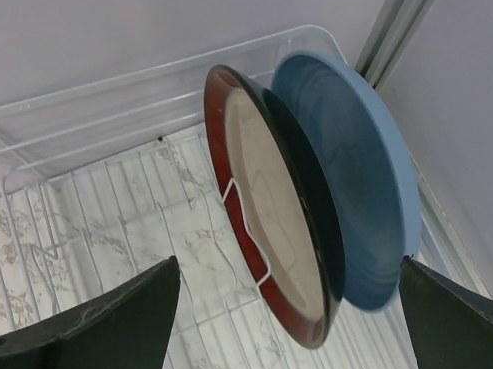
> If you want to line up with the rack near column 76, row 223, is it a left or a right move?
left
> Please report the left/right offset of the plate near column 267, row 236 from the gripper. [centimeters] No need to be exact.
2 cm to the left
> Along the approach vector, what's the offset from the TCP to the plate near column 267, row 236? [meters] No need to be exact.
0.12 m
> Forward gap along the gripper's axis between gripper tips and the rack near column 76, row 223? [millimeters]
154 mm
